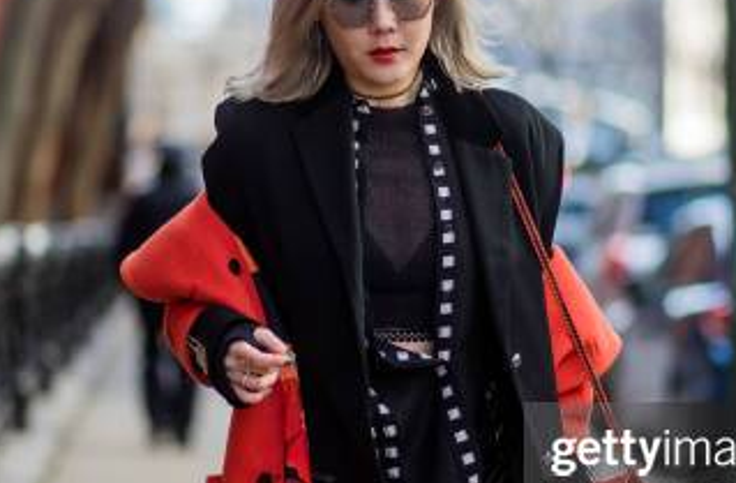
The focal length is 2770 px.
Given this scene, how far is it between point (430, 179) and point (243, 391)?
17.7 inches

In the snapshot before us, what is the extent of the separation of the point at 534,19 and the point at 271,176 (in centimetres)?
6175

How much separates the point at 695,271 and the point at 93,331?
662 inches

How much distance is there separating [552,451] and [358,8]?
730 millimetres

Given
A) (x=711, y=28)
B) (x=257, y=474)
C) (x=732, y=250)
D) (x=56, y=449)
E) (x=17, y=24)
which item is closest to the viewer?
(x=257, y=474)

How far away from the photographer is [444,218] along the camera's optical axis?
163 inches

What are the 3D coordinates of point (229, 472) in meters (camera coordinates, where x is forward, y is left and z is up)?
(4.08, 0.20, -0.34)

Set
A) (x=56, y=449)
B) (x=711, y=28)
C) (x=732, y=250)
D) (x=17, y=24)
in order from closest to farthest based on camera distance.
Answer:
(x=732, y=250) < (x=56, y=449) < (x=17, y=24) < (x=711, y=28)

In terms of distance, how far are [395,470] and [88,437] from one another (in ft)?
44.7

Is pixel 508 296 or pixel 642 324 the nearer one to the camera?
pixel 508 296

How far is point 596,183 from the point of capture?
3985 centimetres

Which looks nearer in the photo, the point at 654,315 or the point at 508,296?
the point at 508,296

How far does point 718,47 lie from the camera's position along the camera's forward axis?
225ft

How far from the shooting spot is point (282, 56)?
4265mm

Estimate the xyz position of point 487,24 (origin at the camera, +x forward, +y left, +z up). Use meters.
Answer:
(4.59, -0.20, 0.36)

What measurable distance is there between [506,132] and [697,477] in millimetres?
1474

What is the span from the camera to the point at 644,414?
15.1 m

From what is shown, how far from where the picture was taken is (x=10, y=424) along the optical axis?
639 inches

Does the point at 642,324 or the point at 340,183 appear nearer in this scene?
the point at 340,183

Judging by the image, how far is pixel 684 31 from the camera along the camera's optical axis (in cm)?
7860

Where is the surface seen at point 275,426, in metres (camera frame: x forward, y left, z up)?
(4.09, 0.14, -0.27)

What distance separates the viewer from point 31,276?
18885 mm

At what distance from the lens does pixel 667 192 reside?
21229mm
